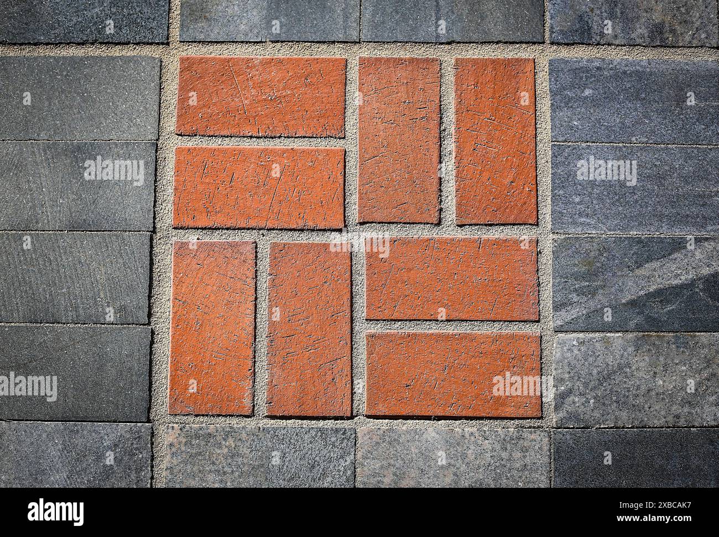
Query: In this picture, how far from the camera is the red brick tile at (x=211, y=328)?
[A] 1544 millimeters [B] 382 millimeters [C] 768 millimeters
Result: [C] 768 millimeters
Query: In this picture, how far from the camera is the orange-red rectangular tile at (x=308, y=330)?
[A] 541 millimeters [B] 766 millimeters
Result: [B] 766 millimeters
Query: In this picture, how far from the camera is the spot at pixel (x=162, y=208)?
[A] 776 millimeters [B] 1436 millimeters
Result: [A] 776 millimeters
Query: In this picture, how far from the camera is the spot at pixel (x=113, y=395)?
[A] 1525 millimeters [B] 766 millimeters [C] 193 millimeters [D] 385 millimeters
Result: [B] 766 millimeters
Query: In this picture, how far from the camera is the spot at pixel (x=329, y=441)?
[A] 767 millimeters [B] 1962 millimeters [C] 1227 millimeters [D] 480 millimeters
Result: [A] 767 millimeters
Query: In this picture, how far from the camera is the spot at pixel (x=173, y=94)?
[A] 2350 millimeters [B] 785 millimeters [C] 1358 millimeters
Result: [B] 785 millimeters
